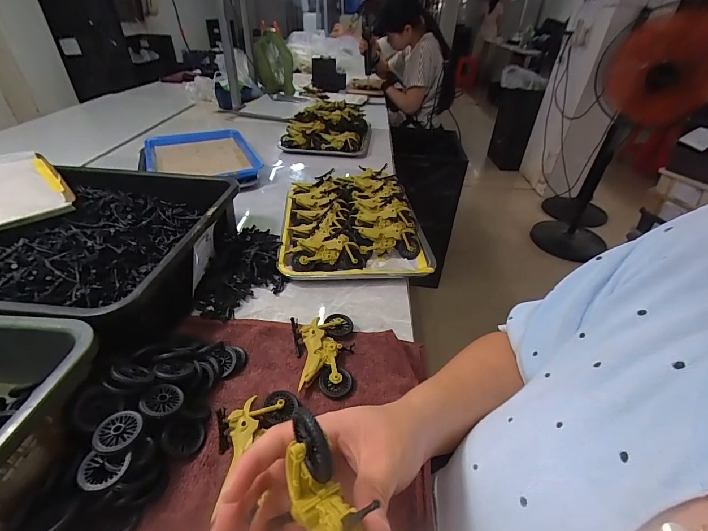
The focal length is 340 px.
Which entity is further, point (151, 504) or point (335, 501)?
point (151, 504)

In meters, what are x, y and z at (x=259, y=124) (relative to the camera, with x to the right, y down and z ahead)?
(-0.364, -0.544, 1.326)

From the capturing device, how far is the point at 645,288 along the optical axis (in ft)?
0.724

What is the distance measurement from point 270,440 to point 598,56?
2830 millimetres

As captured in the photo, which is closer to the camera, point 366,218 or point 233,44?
point 366,218

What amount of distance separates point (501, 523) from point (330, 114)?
105.0cm

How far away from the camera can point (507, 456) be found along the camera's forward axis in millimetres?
230

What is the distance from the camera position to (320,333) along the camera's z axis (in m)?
0.425

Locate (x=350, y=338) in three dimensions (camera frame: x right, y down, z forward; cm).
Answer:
(-0.5, 9.6, 44.8)

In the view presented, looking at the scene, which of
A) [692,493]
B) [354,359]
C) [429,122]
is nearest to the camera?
[692,493]

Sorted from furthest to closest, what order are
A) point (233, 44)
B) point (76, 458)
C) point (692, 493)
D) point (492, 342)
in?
point (233, 44) → point (492, 342) → point (76, 458) → point (692, 493)

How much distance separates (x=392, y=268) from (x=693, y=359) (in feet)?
1.311

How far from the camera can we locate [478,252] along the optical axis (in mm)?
1967

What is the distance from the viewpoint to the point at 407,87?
1.671 metres

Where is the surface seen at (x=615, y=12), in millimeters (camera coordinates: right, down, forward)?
(1539, -1487, 2024)

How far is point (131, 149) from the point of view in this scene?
1009mm

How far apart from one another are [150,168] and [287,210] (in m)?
0.388

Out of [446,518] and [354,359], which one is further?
[354,359]

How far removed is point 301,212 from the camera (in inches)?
25.80

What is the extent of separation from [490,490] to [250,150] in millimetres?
890

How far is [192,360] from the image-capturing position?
0.382 metres

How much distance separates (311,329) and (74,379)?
0.233 m

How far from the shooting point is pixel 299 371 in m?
0.412
